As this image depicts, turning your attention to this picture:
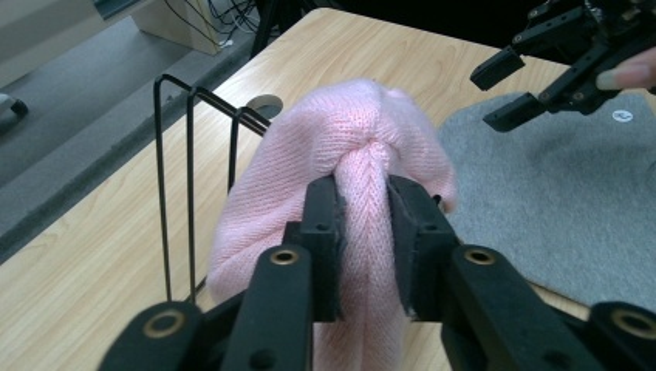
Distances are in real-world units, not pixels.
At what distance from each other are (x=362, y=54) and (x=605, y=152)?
0.310 meters

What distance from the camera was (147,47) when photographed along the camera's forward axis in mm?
1636

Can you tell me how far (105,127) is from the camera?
4.310 ft

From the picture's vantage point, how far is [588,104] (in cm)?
23.5

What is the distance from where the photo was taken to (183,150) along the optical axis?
393 mm

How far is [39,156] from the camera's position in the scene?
1247 mm

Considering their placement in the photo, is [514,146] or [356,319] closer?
[356,319]

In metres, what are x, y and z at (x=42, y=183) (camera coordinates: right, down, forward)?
(-1.007, -0.009, 1.172)

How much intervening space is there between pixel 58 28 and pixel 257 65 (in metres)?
0.986

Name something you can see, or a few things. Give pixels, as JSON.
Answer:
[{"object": "pink knit hat", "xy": [341, 166]}]

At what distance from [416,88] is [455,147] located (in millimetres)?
111

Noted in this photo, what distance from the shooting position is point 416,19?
1.396 m

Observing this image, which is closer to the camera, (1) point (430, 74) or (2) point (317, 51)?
(1) point (430, 74)

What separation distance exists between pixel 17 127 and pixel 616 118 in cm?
186.8

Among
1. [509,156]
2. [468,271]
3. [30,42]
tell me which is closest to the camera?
[468,271]

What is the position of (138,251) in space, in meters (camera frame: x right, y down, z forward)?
(-0.182, 0.063, 0.319)

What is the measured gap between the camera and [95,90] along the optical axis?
4.794 feet

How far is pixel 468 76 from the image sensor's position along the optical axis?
431 millimetres
